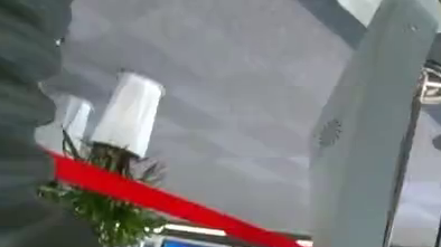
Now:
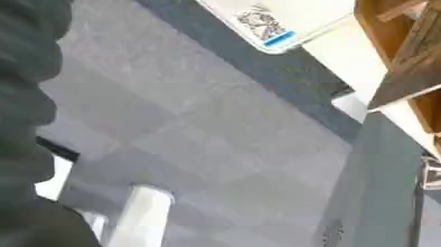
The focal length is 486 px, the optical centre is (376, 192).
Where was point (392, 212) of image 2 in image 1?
[390, 118]
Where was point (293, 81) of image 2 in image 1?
out of view
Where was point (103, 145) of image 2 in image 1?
[93, 25]
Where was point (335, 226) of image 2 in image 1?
[333, 125]
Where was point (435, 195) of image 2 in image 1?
[431, 109]
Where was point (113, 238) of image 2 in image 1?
[98, 128]
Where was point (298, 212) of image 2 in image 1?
[290, 116]
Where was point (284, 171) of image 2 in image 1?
[281, 71]
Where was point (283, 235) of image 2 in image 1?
[273, 138]
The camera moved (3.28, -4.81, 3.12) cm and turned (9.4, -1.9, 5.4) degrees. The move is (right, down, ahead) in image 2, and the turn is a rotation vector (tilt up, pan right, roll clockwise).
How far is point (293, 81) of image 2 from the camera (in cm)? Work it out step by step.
In image 1: out of view, so can't triangulate
Depth by eye ≈ 162.5 cm
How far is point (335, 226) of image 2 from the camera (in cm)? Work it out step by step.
In image 1: (333, 125)
Lens distortion: small
Without the rotation = (333, 125) rotated by (-9.4, 1.9, -5.4) degrees = (347, 209)
Shift in y = 209 - 226 = -17 px
Pixels from centre = 209 - 192 = 17 px
Depth = (focal length · move down - pixels from centre · move ahead) / shift = (486 · (-4.81) - 17 · 3.12) / (-17) = (-2337.66 - 53.04) / (-17) = -2390.7 / (-17) = 140.6 cm
